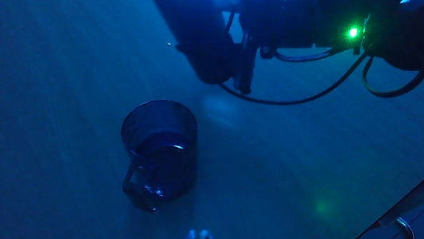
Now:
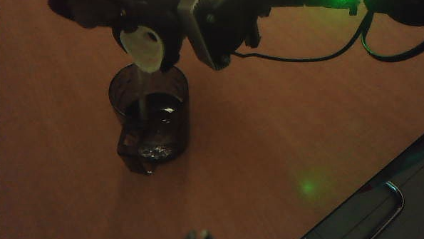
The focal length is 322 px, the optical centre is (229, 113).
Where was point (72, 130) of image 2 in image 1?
[85, 164]
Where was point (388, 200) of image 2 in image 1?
[399, 235]
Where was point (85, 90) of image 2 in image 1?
[99, 125]
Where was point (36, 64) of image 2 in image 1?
[54, 99]
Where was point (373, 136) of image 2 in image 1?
[378, 175]
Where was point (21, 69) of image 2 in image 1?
[39, 103]
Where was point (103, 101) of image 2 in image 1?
[116, 136]
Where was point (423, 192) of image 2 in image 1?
out of view
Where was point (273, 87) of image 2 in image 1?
[279, 124]
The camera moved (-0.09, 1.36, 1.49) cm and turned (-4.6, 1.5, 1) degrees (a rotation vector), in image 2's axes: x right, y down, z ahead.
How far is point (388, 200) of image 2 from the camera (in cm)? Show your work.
Same point in image 1: (399, 235)
Lens distortion: small
Corrected for the turn = (399, 235) rotated by (4.6, -1.5, -1) degrees = (386, 202)
Disparity in x = 386 - 388 = -2 px, too small to triangulate
Depth ≈ 123.6 cm
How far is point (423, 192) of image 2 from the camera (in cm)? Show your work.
Same point in image 1: out of view, so can't triangulate
Depth ≈ 126.4 cm
